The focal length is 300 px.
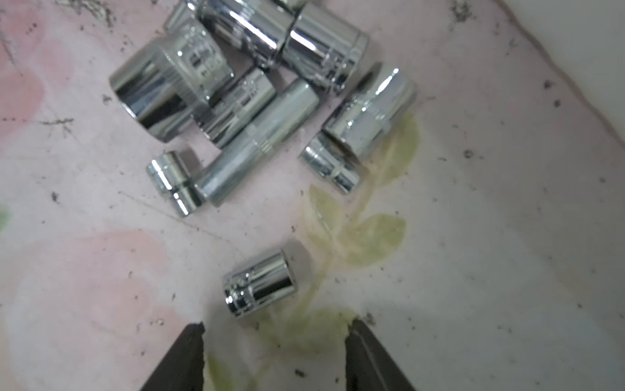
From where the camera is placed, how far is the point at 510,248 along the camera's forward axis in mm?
116

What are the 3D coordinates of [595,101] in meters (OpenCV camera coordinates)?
(0.095, -0.031, 0.116)

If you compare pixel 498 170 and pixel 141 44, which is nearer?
pixel 141 44

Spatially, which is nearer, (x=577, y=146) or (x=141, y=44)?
(x=141, y=44)

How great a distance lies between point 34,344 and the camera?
0.316ft

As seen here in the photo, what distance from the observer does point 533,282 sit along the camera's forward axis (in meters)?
0.118

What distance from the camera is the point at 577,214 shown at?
0.388 feet

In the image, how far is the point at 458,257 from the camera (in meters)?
0.114

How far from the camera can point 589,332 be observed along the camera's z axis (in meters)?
0.122

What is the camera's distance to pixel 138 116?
78 millimetres

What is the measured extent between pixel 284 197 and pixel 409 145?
0.046m

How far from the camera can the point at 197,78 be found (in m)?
0.079

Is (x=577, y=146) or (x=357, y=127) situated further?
(x=577, y=146)

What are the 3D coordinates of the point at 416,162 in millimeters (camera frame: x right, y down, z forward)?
(34, -11, 110)

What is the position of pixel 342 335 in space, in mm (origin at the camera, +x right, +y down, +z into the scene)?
(9, 44, 111)

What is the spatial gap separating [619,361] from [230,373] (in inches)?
5.21

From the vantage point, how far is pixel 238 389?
10.8cm

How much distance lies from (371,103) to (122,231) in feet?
0.297

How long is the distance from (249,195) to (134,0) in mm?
74
